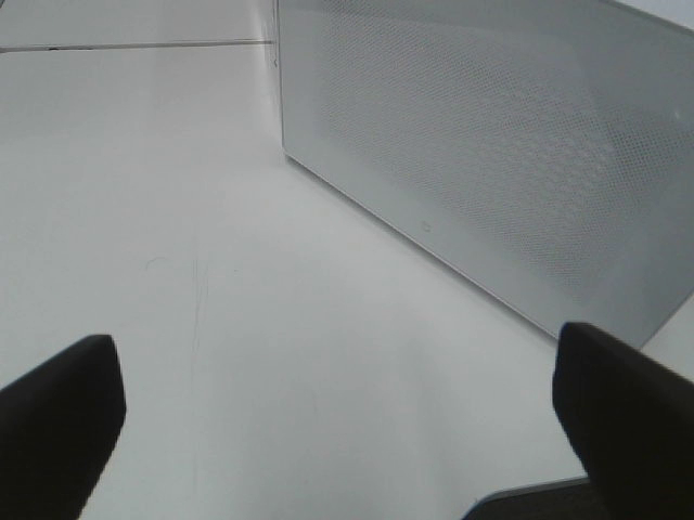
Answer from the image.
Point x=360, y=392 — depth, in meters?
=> 0.376m
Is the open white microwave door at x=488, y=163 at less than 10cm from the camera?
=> No
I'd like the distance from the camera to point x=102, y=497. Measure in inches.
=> 12.8in
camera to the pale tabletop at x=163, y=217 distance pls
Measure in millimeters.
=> 480mm
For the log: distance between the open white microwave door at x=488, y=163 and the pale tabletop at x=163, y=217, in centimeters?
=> 28.8cm
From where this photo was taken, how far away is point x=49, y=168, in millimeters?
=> 515mm
